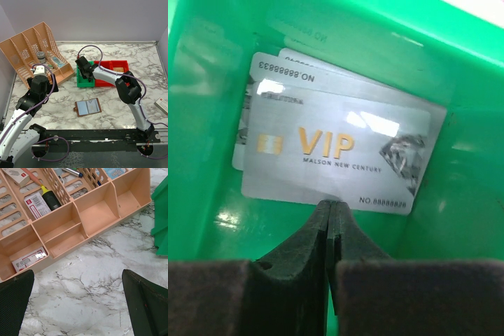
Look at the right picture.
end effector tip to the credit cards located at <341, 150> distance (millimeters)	28
